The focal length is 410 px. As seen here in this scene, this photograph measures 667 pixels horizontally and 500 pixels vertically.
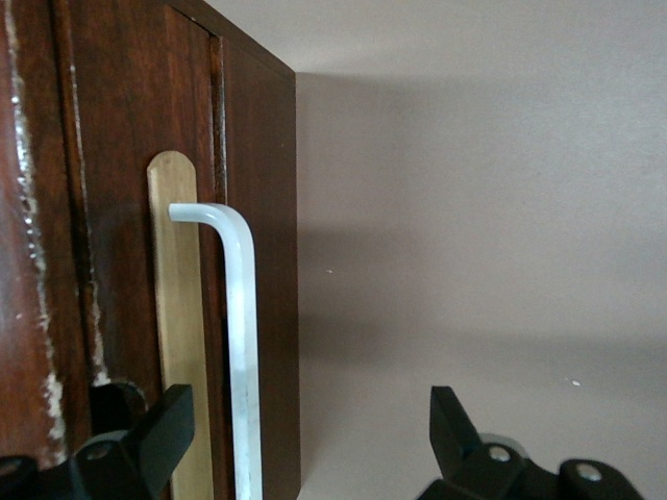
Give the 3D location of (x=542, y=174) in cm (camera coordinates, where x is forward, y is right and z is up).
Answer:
(26.2, 13.4, 5.2)

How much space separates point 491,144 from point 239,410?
0.22 meters

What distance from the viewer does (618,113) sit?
24.5 centimetres

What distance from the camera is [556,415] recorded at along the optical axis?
0.28 m

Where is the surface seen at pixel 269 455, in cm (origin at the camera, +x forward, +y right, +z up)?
(27.8, -4.7, -13.9)

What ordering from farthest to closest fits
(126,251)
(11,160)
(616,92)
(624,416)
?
(624,416), (616,92), (126,251), (11,160)

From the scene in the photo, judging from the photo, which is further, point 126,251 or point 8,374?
point 126,251

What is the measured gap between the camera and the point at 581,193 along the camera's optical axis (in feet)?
0.84

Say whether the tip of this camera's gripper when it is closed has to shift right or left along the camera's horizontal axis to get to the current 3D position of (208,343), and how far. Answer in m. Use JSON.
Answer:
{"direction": "left", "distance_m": 0.050}

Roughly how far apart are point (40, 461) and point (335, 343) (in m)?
0.22

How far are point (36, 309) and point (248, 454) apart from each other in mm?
101

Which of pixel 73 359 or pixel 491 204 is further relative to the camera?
pixel 491 204

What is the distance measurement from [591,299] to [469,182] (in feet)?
0.37

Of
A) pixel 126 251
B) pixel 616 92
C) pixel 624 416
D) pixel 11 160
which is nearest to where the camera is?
pixel 11 160

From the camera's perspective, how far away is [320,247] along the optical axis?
1.024 feet

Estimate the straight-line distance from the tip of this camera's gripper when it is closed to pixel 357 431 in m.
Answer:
0.18

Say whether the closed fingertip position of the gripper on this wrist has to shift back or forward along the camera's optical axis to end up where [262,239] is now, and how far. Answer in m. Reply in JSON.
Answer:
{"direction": "forward", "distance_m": 0.085}

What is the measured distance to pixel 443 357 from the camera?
0.30 meters

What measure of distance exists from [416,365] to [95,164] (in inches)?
9.89

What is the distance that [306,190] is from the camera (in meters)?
0.31

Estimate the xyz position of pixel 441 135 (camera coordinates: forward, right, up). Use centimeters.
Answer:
(27.5, 7.1, 8.1)

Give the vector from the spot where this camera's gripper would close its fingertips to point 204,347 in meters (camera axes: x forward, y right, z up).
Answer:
(0.022, -0.051, 0.019)

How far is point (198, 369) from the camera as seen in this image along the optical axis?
0.18 m

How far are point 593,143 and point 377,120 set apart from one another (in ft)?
0.46

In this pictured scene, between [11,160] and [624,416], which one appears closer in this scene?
[11,160]

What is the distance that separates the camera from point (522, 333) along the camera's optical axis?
0.28 m

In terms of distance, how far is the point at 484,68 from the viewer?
0.858 ft
